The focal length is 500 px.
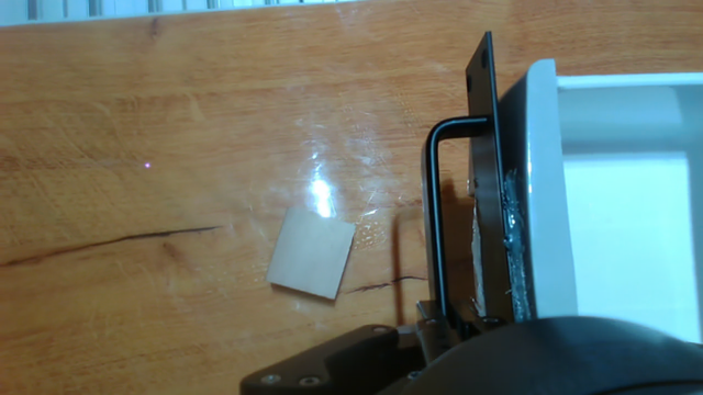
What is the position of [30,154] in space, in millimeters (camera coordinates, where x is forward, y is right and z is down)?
(363, -239, -33)

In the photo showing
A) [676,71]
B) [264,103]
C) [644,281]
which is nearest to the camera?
[644,281]

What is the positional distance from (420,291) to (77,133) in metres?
0.278

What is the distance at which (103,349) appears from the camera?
348mm

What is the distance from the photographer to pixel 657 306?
0.812 feet

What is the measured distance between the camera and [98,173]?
0.364 metres

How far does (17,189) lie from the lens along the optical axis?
0.359 meters

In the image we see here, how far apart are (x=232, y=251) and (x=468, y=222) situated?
0.177 m

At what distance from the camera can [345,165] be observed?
1.232ft

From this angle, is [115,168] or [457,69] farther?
[457,69]

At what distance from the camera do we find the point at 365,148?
14.89 inches

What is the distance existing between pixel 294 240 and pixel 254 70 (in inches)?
5.75

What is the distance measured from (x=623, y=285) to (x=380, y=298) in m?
0.166

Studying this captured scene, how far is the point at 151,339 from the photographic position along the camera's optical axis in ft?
1.150

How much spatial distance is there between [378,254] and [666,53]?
0.283 meters

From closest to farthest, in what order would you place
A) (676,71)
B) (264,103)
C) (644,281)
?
1. (644,281)
2. (264,103)
3. (676,71)

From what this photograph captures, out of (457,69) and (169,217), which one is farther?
(457,69)

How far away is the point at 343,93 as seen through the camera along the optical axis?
38.3cm

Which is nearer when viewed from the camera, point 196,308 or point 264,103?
point 196,308

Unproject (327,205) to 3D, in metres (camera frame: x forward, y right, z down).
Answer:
(0.371, -0.023, 0.005)

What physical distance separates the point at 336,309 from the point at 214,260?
0.095 m

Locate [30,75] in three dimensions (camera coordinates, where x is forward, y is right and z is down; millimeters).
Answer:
(370, -244, -93)

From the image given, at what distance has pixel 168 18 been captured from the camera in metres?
0.382
